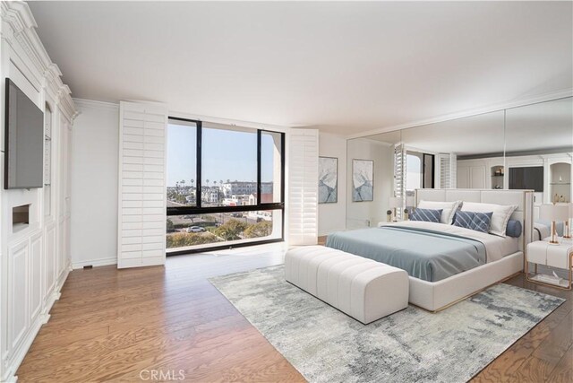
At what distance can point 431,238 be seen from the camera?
350 centimetres

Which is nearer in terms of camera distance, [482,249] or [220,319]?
[220,319]

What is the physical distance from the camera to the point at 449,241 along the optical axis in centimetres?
329

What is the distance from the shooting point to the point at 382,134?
5.81 m

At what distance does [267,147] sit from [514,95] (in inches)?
160

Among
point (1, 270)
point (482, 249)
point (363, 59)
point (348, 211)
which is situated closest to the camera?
point (1, 270)

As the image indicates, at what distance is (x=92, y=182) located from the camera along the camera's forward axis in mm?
4070

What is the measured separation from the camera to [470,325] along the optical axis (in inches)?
94.7

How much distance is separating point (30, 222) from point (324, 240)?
191 inches

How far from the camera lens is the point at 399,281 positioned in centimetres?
262

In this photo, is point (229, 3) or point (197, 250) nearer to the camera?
point (229, 3)

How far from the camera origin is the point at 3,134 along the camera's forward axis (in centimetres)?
161

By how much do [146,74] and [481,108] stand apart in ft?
15.6

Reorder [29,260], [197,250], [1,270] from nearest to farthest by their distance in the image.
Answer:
[1,270]
[29,260]
[197,250]

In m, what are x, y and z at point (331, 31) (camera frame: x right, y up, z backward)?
(0.37, 1.31, -2.24)

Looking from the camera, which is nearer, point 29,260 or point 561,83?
point 29,260

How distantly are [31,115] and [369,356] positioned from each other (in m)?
3.01

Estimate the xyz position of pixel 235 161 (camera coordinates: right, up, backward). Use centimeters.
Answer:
(-101, 60, -534)

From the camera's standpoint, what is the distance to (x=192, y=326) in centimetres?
242

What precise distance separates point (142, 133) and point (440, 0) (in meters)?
3.95

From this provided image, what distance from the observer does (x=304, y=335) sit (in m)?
2.25

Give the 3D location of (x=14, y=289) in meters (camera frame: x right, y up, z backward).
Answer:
(-1.79, -0.64, -1.79)

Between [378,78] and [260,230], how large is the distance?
12.3 ft
